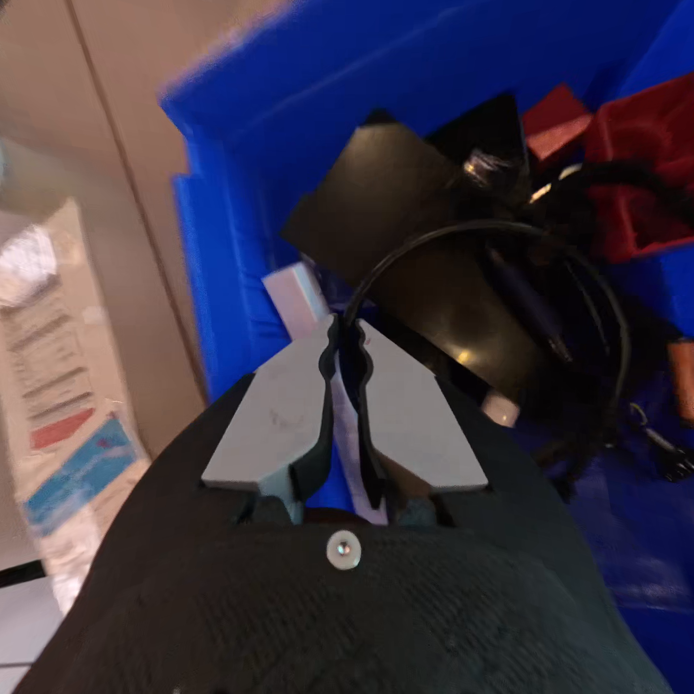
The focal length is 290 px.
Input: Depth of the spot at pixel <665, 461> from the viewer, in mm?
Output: Roughly 139 mm
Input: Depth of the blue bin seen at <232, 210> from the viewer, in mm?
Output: Roughly 140 mm
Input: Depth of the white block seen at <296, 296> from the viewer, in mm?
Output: Roughly 145 mm
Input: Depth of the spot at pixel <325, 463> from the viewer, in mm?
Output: Roughly 78 mm
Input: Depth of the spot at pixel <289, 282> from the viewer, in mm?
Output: Roughly 144 mm
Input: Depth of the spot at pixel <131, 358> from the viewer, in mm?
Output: Roughly 274 mm
